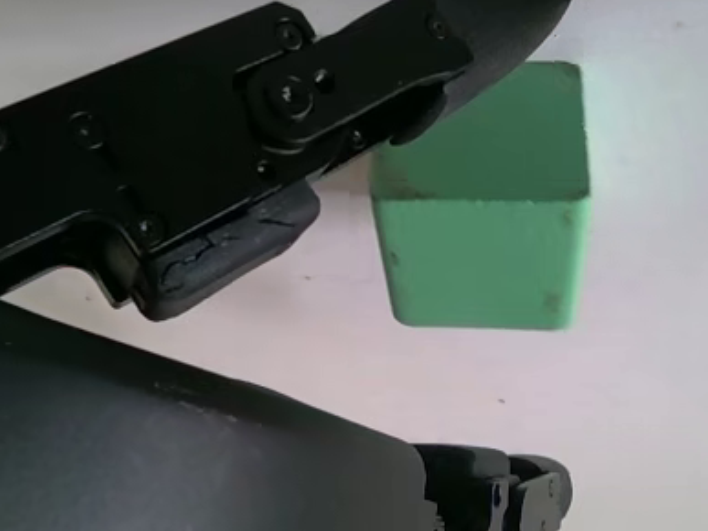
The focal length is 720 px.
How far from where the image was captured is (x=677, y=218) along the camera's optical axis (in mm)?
210

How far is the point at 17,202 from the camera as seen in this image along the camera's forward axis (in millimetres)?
74

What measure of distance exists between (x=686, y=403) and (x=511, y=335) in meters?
0.082

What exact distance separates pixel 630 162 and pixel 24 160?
0.545 feet

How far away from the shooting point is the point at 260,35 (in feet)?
0.297

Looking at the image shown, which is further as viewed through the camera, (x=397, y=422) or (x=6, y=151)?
(x=397, y=422)

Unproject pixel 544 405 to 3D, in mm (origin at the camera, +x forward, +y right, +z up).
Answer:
(308, 82, -60)

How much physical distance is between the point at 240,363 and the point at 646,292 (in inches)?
6.78

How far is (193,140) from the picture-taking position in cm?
8.4

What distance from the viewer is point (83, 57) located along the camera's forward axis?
0.660 feet

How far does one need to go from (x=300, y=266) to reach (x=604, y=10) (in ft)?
0.443

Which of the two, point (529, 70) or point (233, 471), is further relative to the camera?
point (529, 70)

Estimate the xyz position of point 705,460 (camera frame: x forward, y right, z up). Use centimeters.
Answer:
(32.0, 15.9, -8.8)

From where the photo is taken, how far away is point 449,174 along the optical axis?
0.151 m

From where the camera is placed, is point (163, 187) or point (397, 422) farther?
point (397, 422)

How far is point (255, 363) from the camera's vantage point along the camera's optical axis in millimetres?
318

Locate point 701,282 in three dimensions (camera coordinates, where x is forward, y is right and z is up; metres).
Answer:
(0.230, 0.112, -0.006)

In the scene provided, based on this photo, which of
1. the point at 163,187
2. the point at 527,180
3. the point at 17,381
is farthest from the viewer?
the point at 527,180

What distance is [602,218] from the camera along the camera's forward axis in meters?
0.215

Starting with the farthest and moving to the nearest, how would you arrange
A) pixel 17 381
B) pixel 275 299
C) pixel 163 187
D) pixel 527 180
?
pixel 275 299, pixel 527 180, pixel 163 187, pixel 17 381

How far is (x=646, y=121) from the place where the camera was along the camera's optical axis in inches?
7.33

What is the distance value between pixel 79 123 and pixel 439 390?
25.2cm

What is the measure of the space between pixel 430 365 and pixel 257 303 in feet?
0.249
